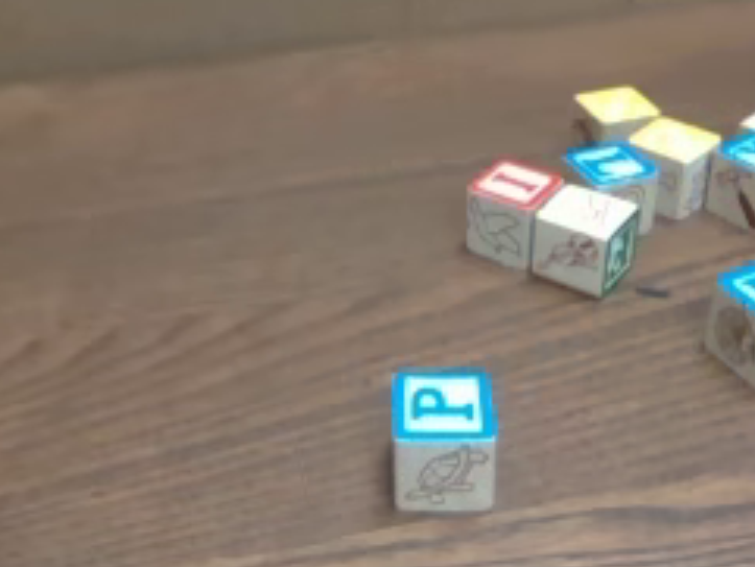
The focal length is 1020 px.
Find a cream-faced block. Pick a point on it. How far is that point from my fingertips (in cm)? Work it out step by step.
Where the fingertips would meet: pixel (285, 529), depth ≈ 9.5 cm
Cream-faced block: pixel (440, 418), depth ≈ 30.5 cm
Forward = object depth - fingertip depth = 30.5 - 9.5 = 21.0 cm
Right of the fingertips ≈ 4.4 cm
Down from the fingertips ≈ 4.1 cm
Straight-line distance = √(forward² + right² + down²) = √(21.0² + 4.4² + 4.1²) = 21.8 cm
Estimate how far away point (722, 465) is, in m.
0.32
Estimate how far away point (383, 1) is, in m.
0.63
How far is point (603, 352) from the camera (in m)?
0.37
